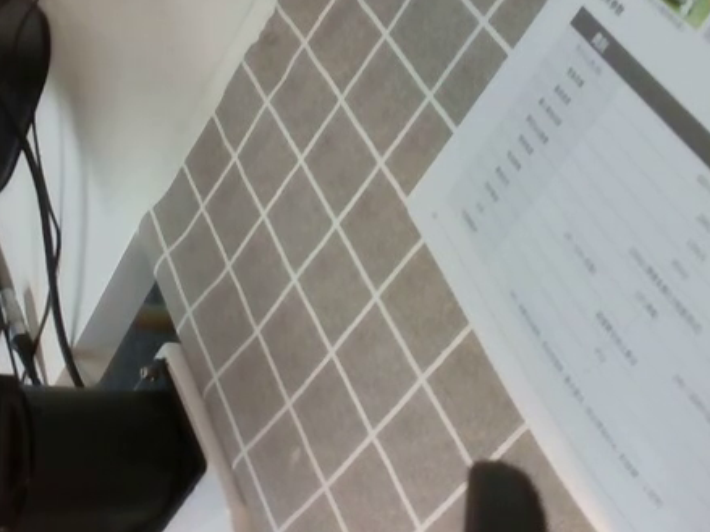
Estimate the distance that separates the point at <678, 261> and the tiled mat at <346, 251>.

around 17.2 centimeters

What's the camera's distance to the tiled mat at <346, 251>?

around 45.6 centimeters

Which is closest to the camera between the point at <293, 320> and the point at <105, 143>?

the point at <293, 320>

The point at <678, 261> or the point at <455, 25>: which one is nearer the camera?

the point at <678, 261>

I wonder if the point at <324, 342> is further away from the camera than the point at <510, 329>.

yes

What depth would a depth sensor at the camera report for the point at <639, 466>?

around 32.8 centimeters

